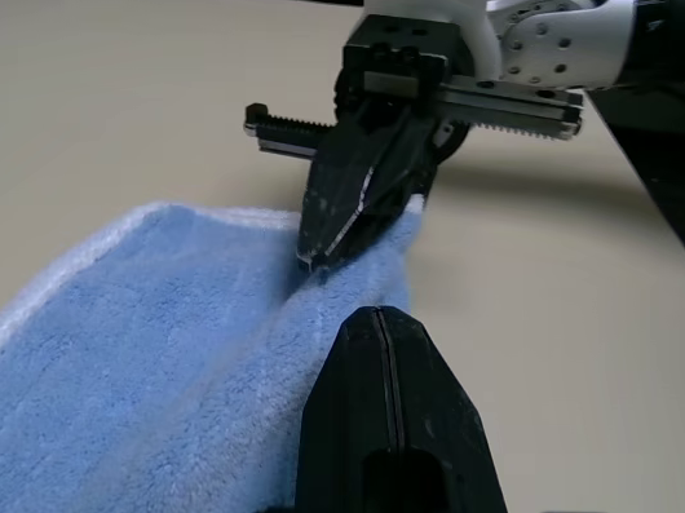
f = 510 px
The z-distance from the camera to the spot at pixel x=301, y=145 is 0.206 meters.
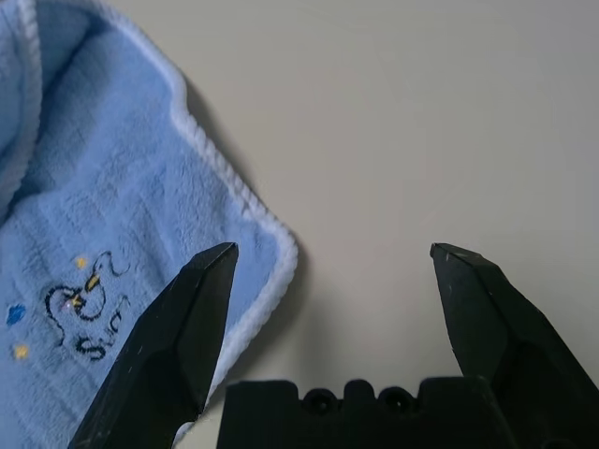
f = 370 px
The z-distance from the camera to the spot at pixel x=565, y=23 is 0.254 meters.
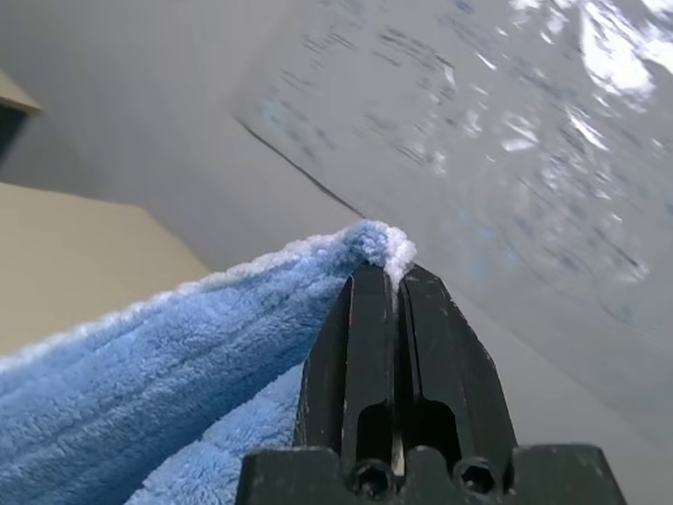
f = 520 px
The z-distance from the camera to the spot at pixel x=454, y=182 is 0.897 meters.
